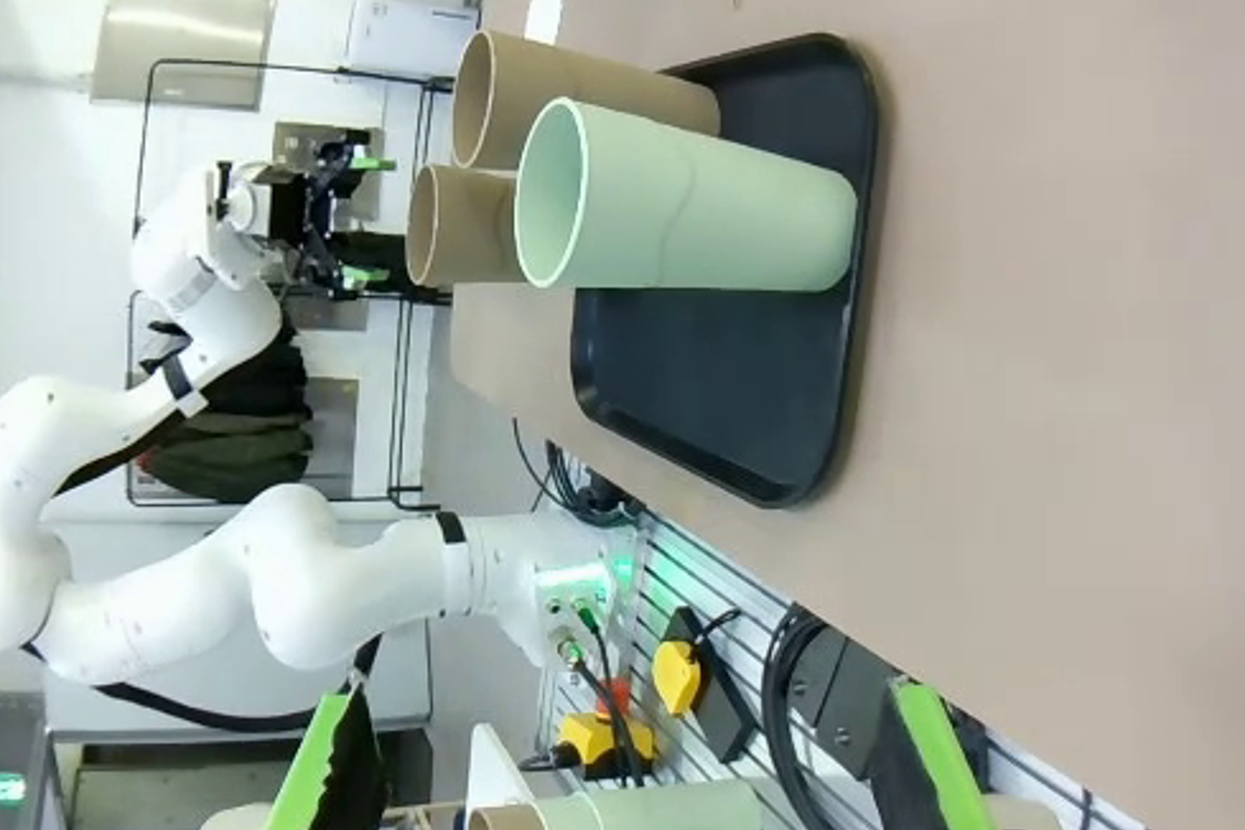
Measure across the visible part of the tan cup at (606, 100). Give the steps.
Physical size ~ 16.7 cm
Edges: (454, 100), (714, 100)
Apparent size = 714 - 454 = 260 px
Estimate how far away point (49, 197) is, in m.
3.605
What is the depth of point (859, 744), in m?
0.648
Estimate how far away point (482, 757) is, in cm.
128.7
